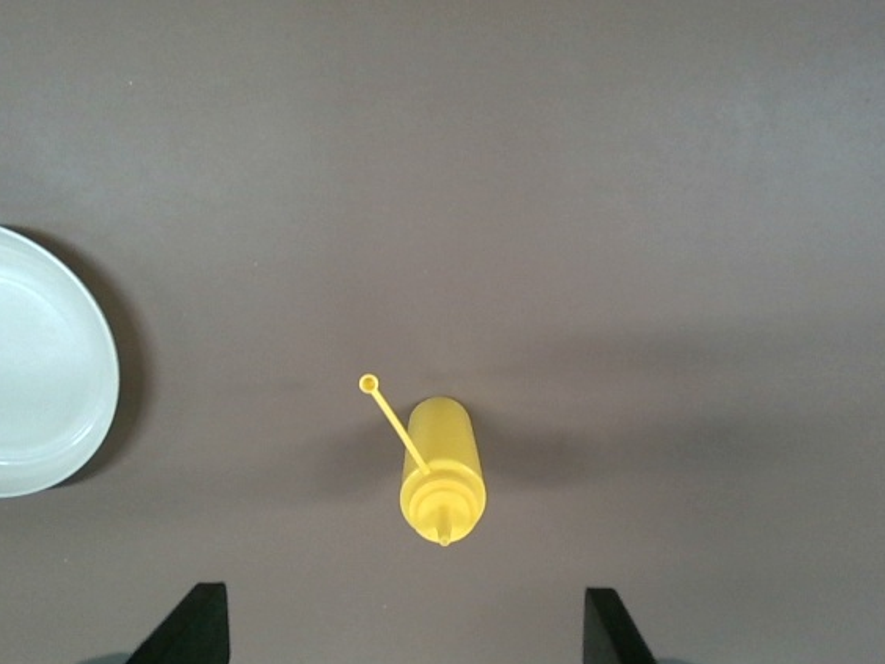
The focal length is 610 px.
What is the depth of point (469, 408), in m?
0.464
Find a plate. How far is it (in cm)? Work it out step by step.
Position in the image: (30, 349)
Edge pixels: (32, 242), (32, 492)
Apparent span = 492 - 242 = 250 px
True span ≈ 18.2 cm
Depth = focal length × true span / apparent span = 610 × 18.2 / 250 = 44.4 cm
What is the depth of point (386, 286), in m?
0.441
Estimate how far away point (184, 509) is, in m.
0.475
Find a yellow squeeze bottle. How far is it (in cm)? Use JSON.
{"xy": [441, 498], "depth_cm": 32.0}
